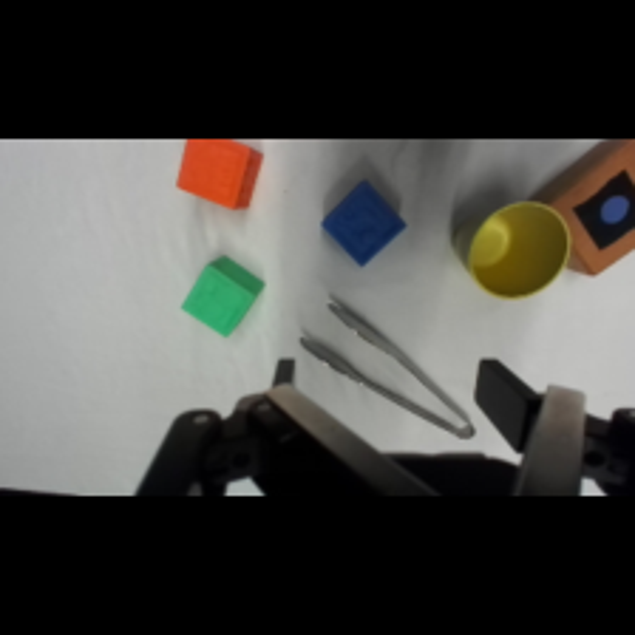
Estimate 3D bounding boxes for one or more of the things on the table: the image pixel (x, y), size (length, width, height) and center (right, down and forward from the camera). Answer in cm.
yellow cup: [520, 250], [8.1, 7.4, 8.0], [16.9, -6.6, 31.4] cm
green cube: [222, 296], [6.1, 5.7, 5.1], [-9.4, -2.6, 36.3] cm
metal tongs: [369, 335], [21.5, 6.4, 1.5], [8.6, 6.6, 39.6] cm

